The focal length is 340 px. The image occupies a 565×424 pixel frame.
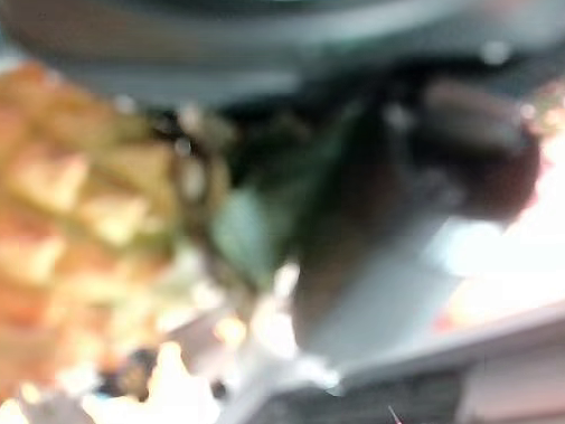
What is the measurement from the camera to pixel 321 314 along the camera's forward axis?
0.077 metres

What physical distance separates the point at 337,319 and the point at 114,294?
6.4 cm

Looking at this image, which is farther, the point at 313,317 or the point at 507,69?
the point at 313,317

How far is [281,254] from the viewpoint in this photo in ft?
0.289

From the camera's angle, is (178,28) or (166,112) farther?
(166,112)

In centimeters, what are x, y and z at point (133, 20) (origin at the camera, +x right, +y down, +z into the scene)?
(-2.4, -3.0, 5.6)

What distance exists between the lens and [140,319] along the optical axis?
9.7cm

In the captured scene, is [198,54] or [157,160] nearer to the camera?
[198,54]

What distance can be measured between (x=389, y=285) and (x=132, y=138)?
0.252 feet

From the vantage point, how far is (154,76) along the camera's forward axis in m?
0.066

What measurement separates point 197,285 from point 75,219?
36 mm

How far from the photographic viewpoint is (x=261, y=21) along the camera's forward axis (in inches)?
2.35

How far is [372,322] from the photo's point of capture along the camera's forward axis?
7.1 centimetres

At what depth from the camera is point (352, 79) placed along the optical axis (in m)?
0.066

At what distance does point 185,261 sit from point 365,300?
0.054m

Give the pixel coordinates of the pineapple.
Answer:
(25, 229)

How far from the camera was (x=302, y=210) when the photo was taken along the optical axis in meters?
0.083

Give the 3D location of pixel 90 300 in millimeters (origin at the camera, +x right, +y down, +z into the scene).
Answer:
(-55, 25, 96)
